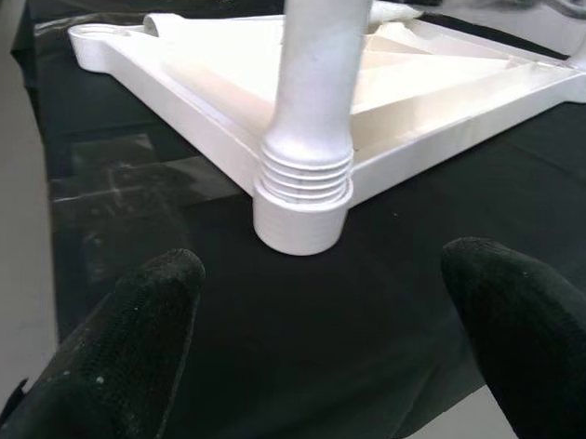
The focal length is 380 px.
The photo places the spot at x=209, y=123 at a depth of 24.6 centimetres.
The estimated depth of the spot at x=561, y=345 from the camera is 6.1 centimetres.
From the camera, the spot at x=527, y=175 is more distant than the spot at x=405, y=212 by 6.0 centimetres.
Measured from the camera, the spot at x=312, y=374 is 14.8 centimetres away.
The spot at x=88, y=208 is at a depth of 21.3 centimetres.
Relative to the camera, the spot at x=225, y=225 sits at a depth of 21.1 centimetres.
